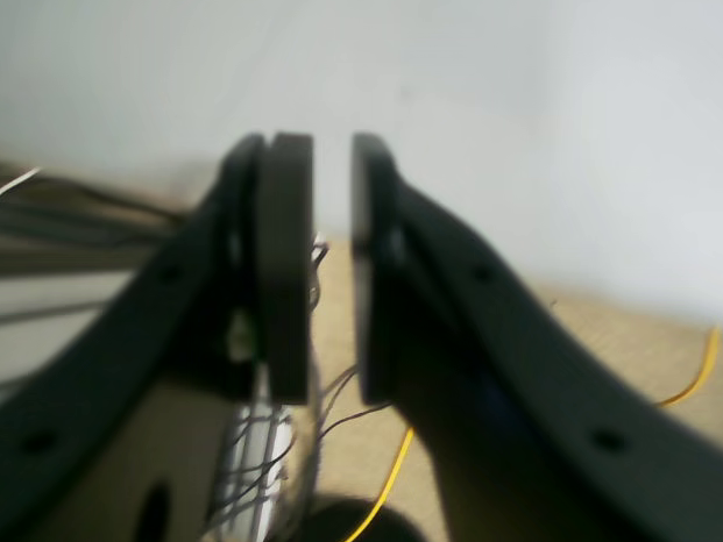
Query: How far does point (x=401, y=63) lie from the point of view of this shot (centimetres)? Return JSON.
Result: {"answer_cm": 14.8}
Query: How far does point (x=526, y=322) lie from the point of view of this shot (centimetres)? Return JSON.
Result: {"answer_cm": 7.4}
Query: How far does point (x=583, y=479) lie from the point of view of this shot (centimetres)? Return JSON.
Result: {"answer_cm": 5.6}
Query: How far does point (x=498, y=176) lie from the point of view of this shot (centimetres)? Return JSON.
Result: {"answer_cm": 14.6}
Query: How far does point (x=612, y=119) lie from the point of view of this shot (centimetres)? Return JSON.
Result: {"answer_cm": 14.5}
